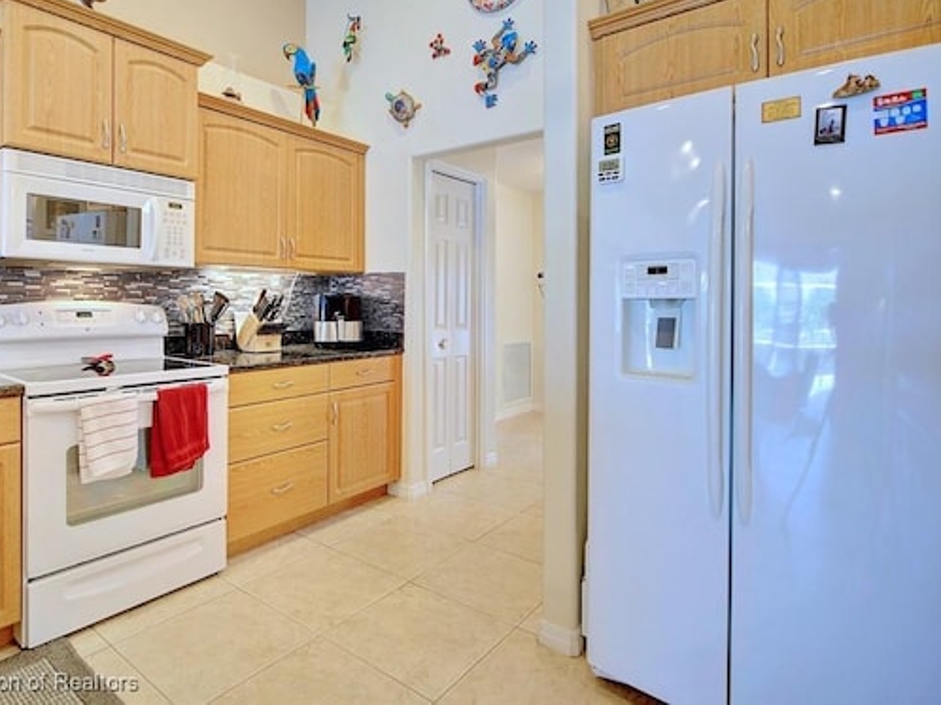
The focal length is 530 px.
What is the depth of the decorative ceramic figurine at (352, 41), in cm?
356.8
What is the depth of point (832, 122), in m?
1.31
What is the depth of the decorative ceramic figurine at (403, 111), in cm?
332.7
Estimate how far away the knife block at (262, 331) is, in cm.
306.4
